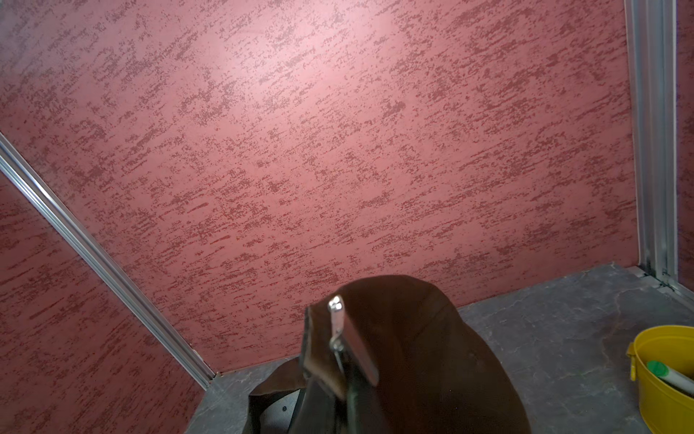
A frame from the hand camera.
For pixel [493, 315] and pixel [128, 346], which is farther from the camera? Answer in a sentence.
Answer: Of pixel [493, 315] and pixel [128, 346], the camera is farther from pixel [128, 346].
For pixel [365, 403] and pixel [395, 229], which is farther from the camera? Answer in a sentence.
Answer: Of pixel [365, 403] and pixel [395, 229], the camera is farther from pixel [395, 229].
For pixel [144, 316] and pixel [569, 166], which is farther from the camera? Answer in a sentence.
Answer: Of pixel [144, 316] and pixel [569, 166], the camera is farther from pixel [144, 316].
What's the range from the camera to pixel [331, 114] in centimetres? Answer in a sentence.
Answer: The estimated depth of pixel [331, 114] from the camera is 45.1 centimeters.
